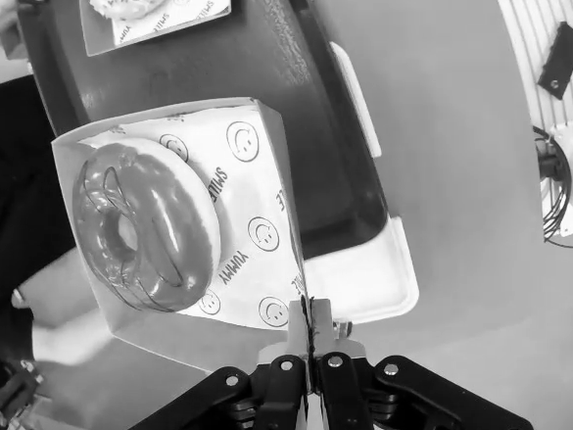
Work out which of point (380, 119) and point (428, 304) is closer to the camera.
Point (380, 119).
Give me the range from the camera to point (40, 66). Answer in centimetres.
42.8 cm.
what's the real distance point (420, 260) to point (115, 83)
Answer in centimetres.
55.3 cm.
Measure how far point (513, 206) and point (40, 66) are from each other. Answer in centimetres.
80.2 cm.
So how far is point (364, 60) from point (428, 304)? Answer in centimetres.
42.7 cm.
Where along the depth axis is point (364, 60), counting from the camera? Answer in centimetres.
45.7 cm.
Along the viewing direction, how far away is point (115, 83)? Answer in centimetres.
44.8 cm.
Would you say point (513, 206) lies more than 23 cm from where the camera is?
Yes.
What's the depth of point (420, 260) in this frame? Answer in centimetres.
56.6 cm.
